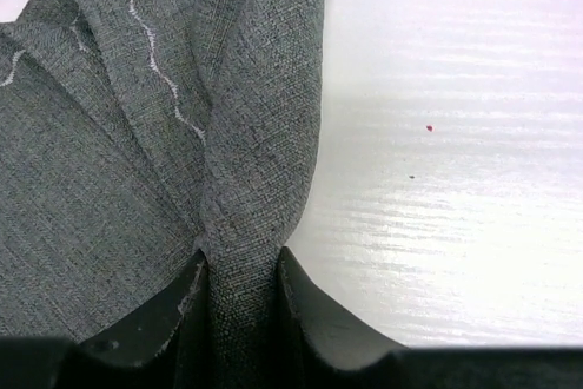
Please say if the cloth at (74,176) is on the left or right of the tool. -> Easy: left.
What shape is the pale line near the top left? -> It is a thin, wavy line that runs downward at a slant.
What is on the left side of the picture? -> It is a piece of dark grey woven fabric with folds in it.
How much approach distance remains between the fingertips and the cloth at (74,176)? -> 4.7 centimetres along the approach axis.
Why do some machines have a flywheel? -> A flywheel stores energy as it spins, which helps keep the machine's speed steady.
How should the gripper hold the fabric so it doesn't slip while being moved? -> Pinch a thick fold firmly between both fingers and lift it slowly.
